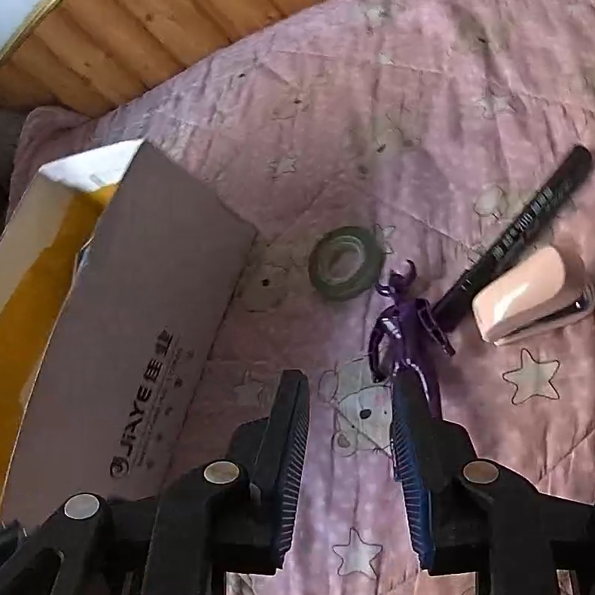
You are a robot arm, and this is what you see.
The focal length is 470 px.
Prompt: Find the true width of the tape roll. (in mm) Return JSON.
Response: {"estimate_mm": 50}

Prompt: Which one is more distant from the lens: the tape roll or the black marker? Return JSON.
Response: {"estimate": "tape roll"}

